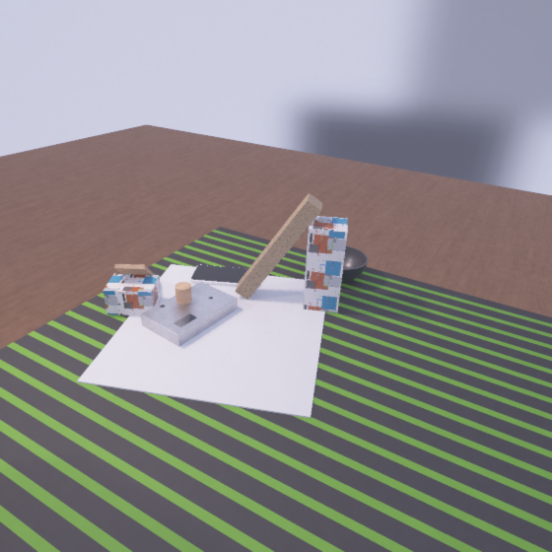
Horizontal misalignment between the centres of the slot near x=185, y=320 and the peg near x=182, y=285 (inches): 2.7
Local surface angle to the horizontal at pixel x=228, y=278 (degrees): 2
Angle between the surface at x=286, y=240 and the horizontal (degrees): 90
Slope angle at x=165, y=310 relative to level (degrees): 2
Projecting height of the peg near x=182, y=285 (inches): 1.3
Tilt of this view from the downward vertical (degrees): 61
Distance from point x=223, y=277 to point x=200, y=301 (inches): 5.0
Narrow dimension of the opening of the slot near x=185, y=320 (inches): 0.8
